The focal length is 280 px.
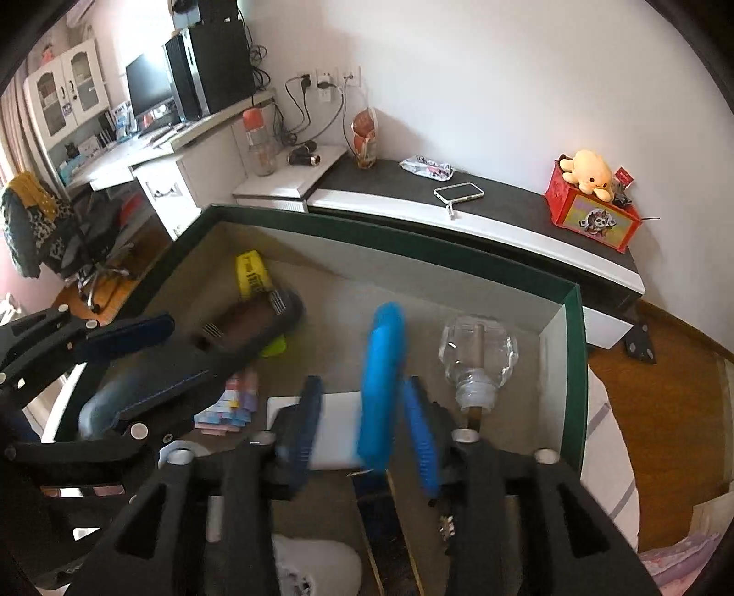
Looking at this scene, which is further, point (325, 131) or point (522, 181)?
point (325, 131)

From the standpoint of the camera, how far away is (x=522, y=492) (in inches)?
2.41

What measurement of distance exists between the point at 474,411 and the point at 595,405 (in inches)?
4.15

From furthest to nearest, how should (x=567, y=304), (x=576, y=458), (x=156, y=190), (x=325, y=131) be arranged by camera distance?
(x=325, y=131) → (x=156, y=190) → (x=567, y=304) → (x=576, y=458)

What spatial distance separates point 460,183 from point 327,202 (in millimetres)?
459

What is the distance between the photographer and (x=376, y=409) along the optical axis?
0.410 feet

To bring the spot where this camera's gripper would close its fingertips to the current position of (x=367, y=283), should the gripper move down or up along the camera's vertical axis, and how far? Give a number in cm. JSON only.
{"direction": "up", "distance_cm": 5.9}

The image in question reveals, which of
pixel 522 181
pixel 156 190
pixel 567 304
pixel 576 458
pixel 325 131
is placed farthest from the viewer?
pixel 325 131

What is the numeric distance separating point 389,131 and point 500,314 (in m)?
0.975

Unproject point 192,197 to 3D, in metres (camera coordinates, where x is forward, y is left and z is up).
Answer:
(0.718, 0.525, 0.364)

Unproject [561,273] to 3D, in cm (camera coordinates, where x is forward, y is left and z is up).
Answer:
(68.8, -60.1, 12.2)

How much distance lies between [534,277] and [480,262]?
35mm

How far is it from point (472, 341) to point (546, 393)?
57 millimetres

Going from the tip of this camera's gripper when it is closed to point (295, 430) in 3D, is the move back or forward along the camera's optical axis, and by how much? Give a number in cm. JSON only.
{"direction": "back", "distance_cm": 4.6}

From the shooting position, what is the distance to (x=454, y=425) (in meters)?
0.086

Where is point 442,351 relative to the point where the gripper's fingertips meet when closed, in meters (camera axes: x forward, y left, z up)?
(0.034, -0.047, 0.014)

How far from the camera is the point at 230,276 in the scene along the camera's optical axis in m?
0.219

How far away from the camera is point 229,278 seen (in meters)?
0.218

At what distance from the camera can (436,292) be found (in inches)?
7.19

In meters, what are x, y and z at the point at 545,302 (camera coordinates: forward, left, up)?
(0.150, -0.115, 0.007)

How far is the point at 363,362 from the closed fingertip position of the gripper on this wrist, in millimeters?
44

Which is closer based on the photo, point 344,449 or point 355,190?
point 344,449

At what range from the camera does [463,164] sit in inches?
35.04

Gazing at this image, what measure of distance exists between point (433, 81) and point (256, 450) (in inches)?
40.77

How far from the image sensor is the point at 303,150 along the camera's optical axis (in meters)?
0.924

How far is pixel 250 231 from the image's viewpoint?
0.206m

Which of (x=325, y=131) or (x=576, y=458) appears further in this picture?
(x=325, y=131)
